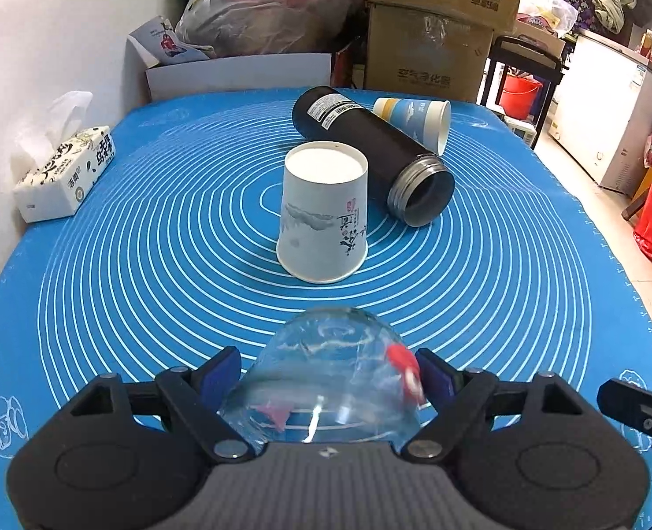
[INFO] depth at the spot at pixel (531, 446) (m): 0.051
[INFO] depth gap the blue mat at (107, 268) vs the white paper cup at (323, 211) (m): 0.040
[INFO] nearer of the tissue box at (64, 172) and the blue paper cup at (416, 117): tissue box
